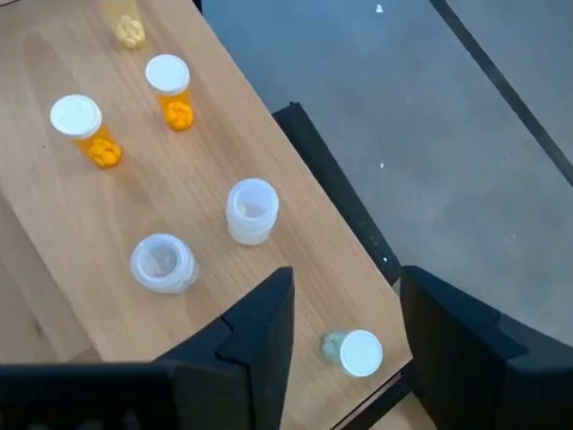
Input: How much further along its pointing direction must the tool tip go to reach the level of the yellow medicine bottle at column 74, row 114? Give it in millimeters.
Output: Around 138 millimeters.
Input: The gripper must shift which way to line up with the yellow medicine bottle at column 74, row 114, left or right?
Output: Left.
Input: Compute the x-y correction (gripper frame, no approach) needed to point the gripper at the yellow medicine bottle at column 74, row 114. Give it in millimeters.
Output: Left by 155 millimeters and up by 32 millimeters.
